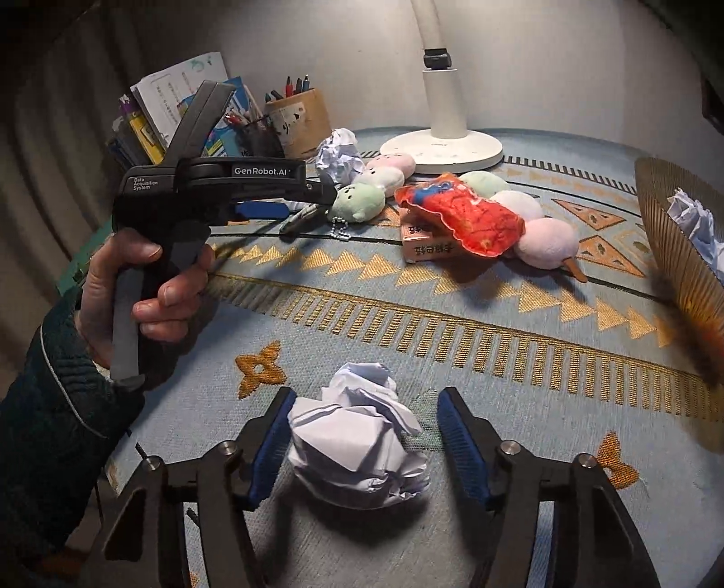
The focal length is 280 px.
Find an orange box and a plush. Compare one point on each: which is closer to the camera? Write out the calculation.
Orange box: at (426, 241), depth ~ 17.5 cm
Plush: at (358, 203), depth ~ 21.5 cm
Depths: 17.5 < 21.5
Answer: orange box
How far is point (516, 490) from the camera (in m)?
0.06
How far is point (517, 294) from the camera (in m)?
0.15
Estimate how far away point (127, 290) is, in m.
0.13
